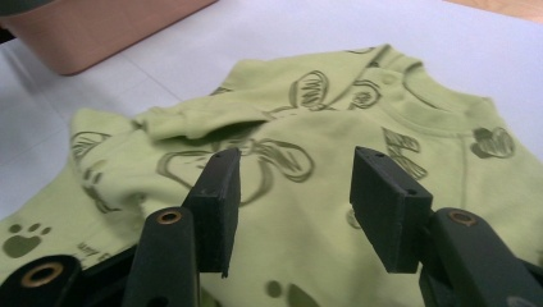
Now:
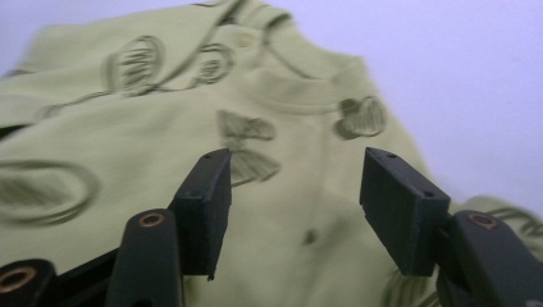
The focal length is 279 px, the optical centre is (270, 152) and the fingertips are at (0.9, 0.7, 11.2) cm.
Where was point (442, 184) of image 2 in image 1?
out of view
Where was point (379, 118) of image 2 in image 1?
[509, 145]
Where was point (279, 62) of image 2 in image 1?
[416, 97]
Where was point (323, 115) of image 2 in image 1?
[459, 138]
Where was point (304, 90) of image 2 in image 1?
[442, 118]
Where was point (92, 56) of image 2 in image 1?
[277, 82]
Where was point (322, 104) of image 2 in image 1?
[458, 130]
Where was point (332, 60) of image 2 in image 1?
[462, 99]
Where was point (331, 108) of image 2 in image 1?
[466, 133]
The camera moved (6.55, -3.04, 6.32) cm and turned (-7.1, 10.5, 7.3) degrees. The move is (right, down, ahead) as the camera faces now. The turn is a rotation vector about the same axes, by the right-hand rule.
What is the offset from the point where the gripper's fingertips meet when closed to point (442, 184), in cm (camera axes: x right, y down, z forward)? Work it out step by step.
Same point in image 1: out of view, so can't triangulate
Estimated depth ≈ 14.0 cm
Right of the camera = (x - centre x) · depth / focal length = (442 - 270) · 14.0 / 279 = 8.6 cm
Down from the camera = (y - centre y) · depth / focal length = (184 - 152) · 14.0 / 279 = 1.6 cm
Offset = (right, down, depth) - fingertips = (8.6, 1.6, 14.0) - (0.9, 0.7, 11.2) = (7.7, 0.9, 2.8) cm
Between the fingers? no
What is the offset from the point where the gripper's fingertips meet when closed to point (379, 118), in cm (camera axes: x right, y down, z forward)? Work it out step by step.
Same point in image 1: (509, 145)
Lens distortion: small
With the camera's turn undone = (509, 145) rotated by (7.1, -10.5, -7.3) degrees = (430, 89)
Parallax in x = 430 - 379 = 51 px
Pixels from centre = 430 - 270 = 160 px
Depth = (focal length · move right - pixels from centre · move ahead) / parallax = (279 · 6.55 - 160 · 6.32) / 51 = (1827.45 - 1011.2) / 51 = 816.25 / 51 = 16.0 cm
Right of the camera = (x - centre x) · depth / focal length = (379 - 270) · 16.0 / 279 = 6.3 cm
Down from the camera = (y - centre y) · depth / focal length = (118 - 152) · 16.0 / 279 = -1.9 cm
Offset = (right, down, depth) - fingertips = (6.3, -1.9, 16.0) - (0.9, 0.7, 11.2) = (5.4, -2.6, 4.8) cm
Between the fingers? no
